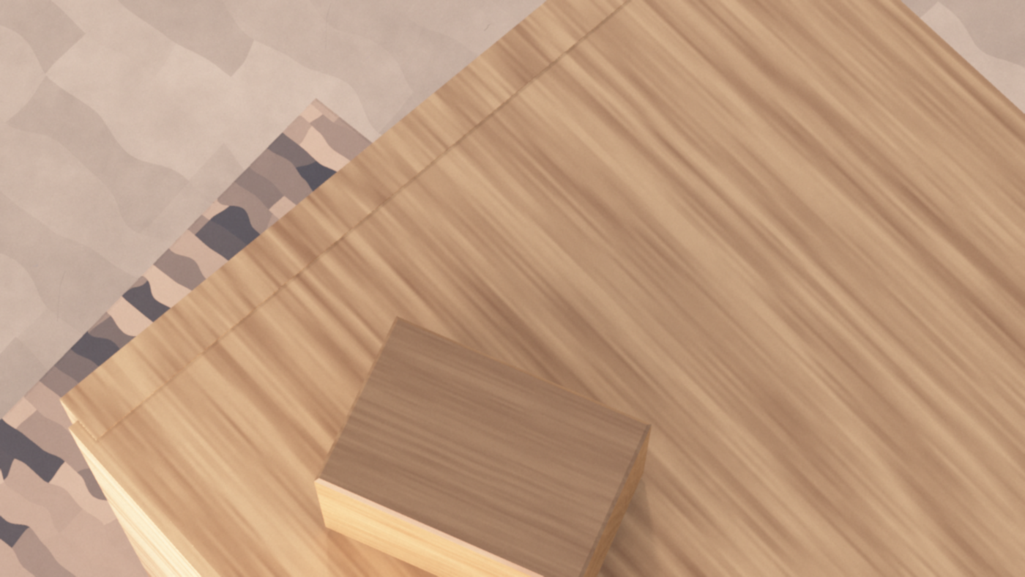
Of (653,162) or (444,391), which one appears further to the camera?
(653,162)

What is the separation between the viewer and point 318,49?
228.4 cm

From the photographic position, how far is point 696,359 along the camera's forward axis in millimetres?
715

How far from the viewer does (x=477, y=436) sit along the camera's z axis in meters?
0.657

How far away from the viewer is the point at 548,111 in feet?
2.439

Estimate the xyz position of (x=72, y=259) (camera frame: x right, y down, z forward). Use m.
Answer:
(-0.395, -0.026, 2.208)

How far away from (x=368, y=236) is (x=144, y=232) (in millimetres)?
1517

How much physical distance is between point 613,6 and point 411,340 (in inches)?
5.77

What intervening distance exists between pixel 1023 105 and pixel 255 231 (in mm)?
1098

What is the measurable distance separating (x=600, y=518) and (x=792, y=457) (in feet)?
0.262

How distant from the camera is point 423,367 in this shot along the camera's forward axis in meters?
0.664

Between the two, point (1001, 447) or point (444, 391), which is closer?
point (444, 391)

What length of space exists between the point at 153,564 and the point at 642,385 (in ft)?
0.635

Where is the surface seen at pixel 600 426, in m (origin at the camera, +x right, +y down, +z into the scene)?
(0.024, 0.037, 0.658)

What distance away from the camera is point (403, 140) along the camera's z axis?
0.739m

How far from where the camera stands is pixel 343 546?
0.694 meters

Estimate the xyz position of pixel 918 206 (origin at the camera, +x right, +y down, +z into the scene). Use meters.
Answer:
(0.121, -0.024, 0.732)

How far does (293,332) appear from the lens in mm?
717

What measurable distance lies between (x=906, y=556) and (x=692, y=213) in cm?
12.0

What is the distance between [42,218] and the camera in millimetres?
2222

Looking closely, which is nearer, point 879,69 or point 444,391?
point 444,391
